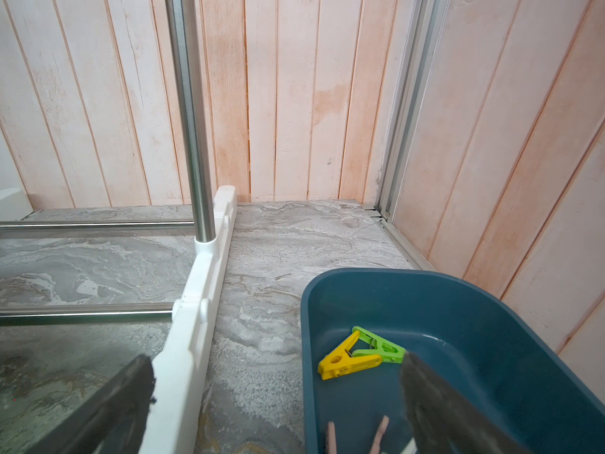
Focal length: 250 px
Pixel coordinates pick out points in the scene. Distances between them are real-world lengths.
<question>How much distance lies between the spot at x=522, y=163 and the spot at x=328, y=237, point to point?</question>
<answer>approximately 24.3 centimeters</answer>
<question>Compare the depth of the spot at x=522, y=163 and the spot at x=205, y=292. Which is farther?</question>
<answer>the spot at x=522, y=163</answer>
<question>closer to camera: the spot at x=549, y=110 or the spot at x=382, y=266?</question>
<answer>the spot at x=549, y=110</answer>
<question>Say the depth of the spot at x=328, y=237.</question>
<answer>approximately 41.7 centimeters</answer>
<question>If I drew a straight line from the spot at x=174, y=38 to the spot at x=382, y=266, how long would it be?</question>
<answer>approximately 33.4 centimeters</answer>
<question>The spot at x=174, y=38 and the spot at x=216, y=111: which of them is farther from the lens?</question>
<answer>the spot at x=216, y=111</answer>
